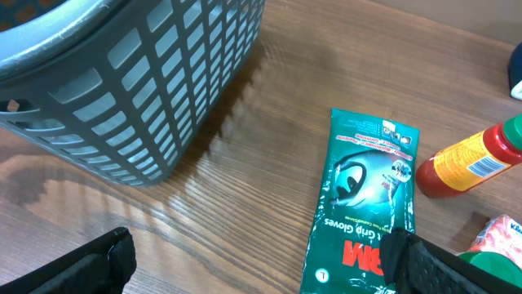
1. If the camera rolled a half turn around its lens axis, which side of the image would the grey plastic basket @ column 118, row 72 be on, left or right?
Right
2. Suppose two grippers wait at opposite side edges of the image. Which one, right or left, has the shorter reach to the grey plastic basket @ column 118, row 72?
Left
